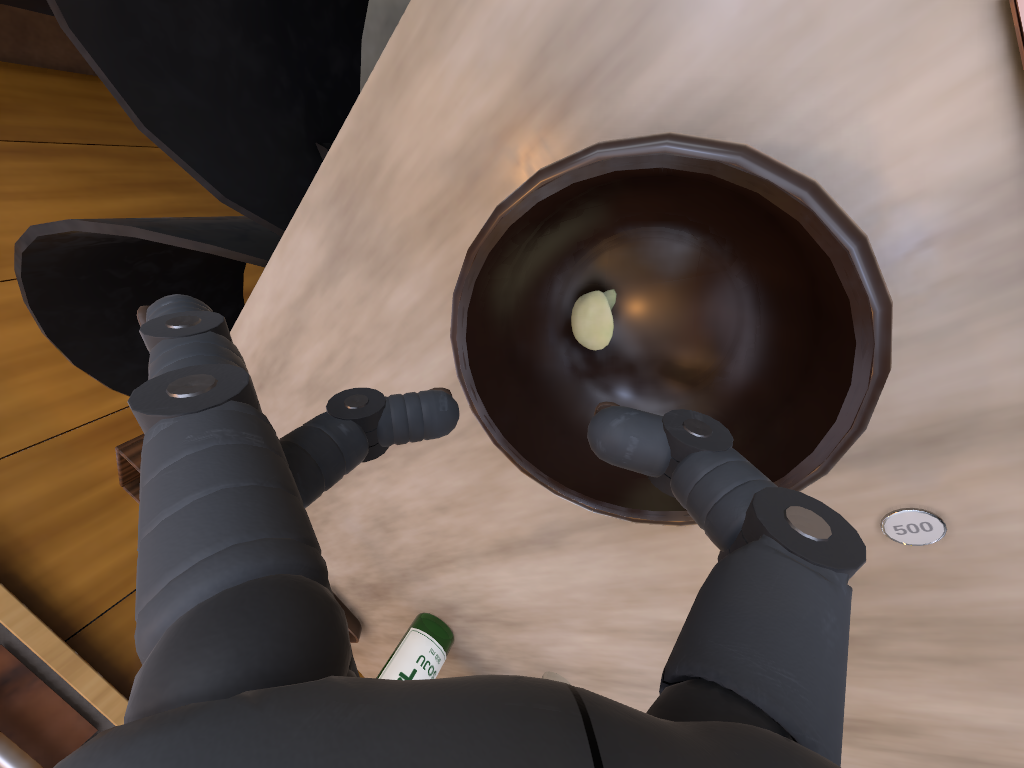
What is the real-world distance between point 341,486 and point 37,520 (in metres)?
0.593

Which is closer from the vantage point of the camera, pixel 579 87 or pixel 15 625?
pixel 579 87

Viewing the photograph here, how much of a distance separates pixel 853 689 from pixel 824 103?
0.386 m

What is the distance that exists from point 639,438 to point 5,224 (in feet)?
4.059

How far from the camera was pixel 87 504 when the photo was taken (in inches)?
26.07

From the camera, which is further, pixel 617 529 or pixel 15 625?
pixel 15 625

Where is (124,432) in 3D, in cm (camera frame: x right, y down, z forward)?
(-75.3, 9.4, 73.2)

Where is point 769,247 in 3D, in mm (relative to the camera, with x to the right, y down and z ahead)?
(105, -56, 153)

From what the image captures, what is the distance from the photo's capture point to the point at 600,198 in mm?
168

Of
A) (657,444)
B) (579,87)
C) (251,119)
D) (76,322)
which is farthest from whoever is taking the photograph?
(76,322)

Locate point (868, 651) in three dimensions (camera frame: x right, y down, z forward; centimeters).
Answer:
(24.6, 18.5, 26.0)

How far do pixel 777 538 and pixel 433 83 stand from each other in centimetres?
26.1

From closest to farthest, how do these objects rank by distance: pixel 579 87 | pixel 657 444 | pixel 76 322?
pixel 657 444, pixel 579 87, pixel 76 322

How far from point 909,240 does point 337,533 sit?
0.623 meters

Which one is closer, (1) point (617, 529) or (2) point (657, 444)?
(2) point (657, 444)

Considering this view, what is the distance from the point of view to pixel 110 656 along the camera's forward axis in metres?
0.615

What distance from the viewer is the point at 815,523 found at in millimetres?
81

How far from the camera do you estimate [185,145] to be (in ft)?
1.035

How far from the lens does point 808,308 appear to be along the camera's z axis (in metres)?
0.153

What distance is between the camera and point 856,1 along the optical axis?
0.454 feet

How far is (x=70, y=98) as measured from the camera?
0.896 m

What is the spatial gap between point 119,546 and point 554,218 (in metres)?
0.944

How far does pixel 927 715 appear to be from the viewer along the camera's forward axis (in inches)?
10.38
